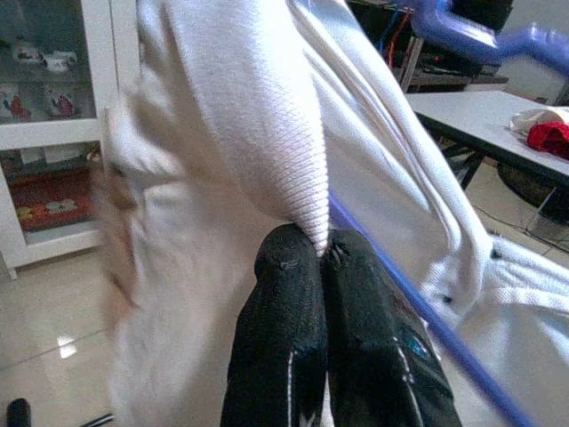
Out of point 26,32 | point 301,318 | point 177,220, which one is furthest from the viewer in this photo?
point 26,32

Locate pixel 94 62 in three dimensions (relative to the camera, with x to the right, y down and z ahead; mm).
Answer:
(-483, -380, 892)

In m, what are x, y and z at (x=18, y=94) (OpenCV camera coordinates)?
(-0.660, -0.294, 0.874)

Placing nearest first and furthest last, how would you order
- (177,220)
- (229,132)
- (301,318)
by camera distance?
(301,318) < (229,132) < (177,220)

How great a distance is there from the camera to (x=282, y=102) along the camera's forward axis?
0.08 metres

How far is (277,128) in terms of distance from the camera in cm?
8.3

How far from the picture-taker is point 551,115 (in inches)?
29.20

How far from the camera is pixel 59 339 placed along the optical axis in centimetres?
92.3

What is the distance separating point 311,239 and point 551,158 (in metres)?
0.80

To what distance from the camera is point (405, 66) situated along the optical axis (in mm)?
635

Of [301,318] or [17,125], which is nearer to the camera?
[301,318]

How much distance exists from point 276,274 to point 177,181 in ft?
0.29

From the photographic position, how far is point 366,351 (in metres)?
0.06

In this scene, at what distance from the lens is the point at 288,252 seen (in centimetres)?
7.3

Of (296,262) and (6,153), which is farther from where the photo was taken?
(6,153)

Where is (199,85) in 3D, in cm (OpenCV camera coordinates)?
(-2.3, -3.4, 9.5)

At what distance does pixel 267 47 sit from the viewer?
0.09 metres

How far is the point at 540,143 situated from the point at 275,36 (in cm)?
81.6

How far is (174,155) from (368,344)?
0.11 metres

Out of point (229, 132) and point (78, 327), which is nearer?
point (229, 132)

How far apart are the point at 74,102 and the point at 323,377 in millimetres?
1097

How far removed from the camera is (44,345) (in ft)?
2.97

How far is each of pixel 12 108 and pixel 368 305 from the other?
43.28 inches
